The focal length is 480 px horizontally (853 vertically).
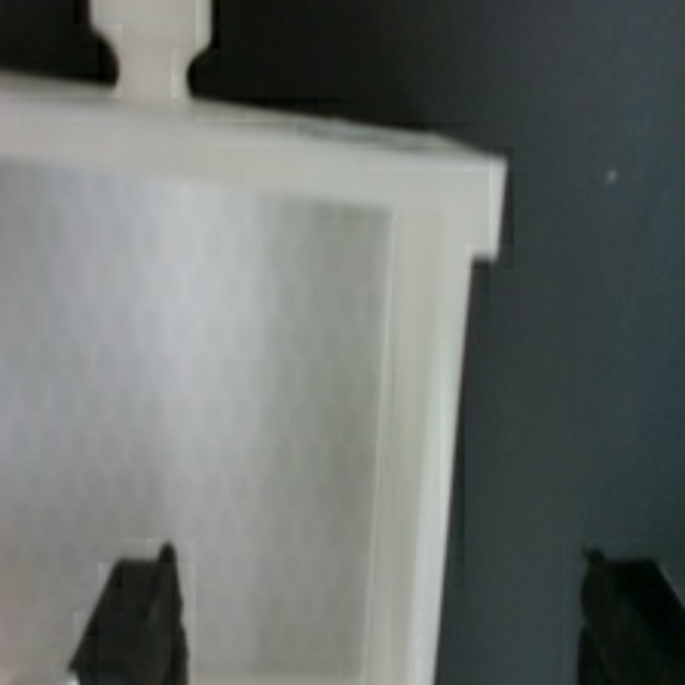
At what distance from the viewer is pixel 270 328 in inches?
4.48

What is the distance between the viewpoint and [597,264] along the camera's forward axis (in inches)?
4.72

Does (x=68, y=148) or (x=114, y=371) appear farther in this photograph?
(x=114, y=371)

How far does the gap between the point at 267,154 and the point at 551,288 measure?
0.267 feet

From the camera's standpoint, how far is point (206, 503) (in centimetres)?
11.9

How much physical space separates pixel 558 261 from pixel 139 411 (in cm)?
10.3

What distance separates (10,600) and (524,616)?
0.133 m

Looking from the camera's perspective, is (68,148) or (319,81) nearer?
(68,148)

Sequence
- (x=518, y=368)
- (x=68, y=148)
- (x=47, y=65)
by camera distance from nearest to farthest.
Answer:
1. (x=68, y=148)
2. (x=47, y=65)
3. (x=518, y=368)

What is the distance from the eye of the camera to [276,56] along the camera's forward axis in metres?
0.107

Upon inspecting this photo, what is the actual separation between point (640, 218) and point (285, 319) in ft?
0.288

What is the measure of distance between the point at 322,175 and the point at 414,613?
0.044 metres

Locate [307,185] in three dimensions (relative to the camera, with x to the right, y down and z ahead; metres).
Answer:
(-0.006, -0.012, 0.068)

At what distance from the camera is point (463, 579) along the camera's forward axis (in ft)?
0.429

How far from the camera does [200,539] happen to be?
0.121 m

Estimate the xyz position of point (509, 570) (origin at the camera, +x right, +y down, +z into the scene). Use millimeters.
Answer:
(44, 36, 131)

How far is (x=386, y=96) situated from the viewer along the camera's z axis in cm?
11.0

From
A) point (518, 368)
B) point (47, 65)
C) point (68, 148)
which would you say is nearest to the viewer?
point (68, 148)

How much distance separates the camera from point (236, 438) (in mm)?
117

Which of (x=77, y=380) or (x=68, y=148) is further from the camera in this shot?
(x=77, y=380)

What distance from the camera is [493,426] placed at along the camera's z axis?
0.124m

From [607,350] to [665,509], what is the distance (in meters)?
0.034

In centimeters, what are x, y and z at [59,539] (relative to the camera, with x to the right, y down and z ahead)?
(-7.0, 2.8, 11.8)
